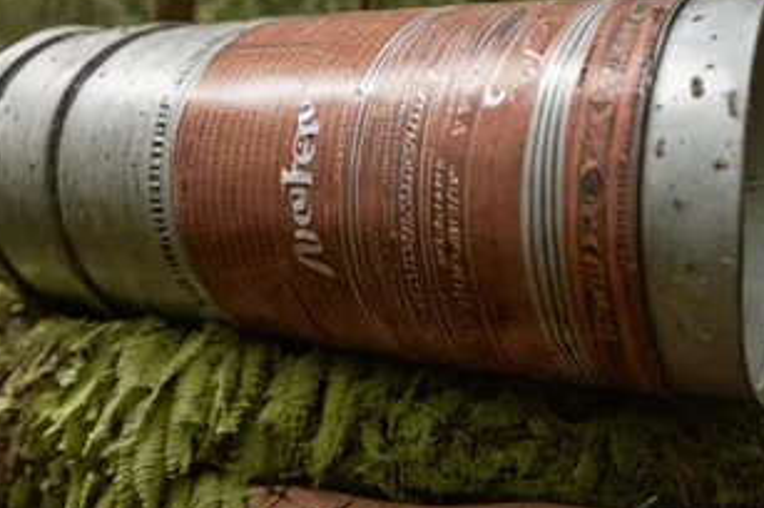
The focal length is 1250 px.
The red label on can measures 0.129 metres across.
